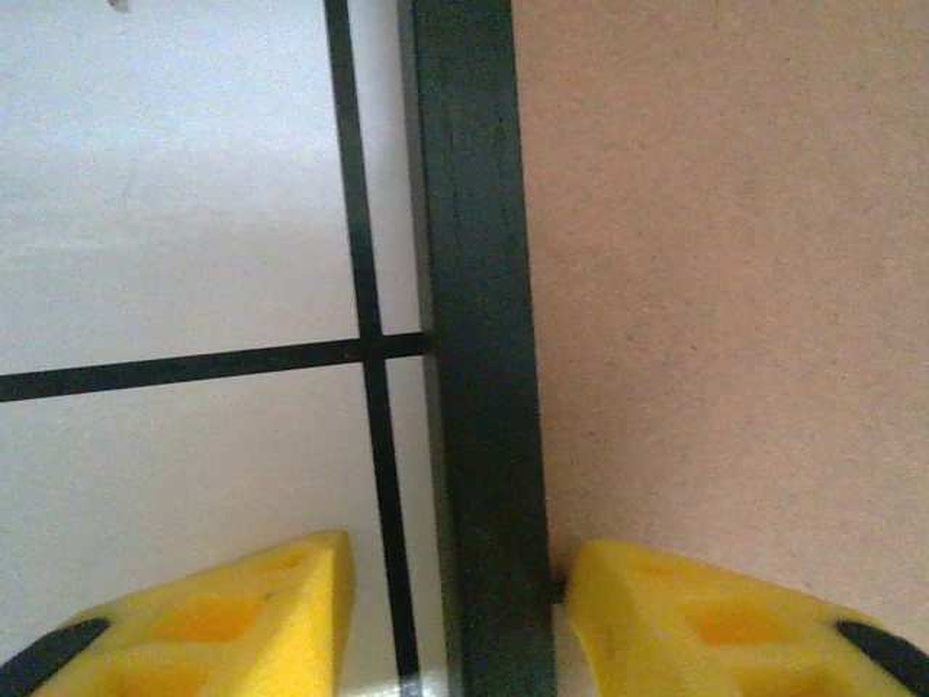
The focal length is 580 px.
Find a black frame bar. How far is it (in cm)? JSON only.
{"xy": [459, 54], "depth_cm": 8.6}
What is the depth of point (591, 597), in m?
0.092
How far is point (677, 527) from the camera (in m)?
0.106
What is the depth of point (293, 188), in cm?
9.1
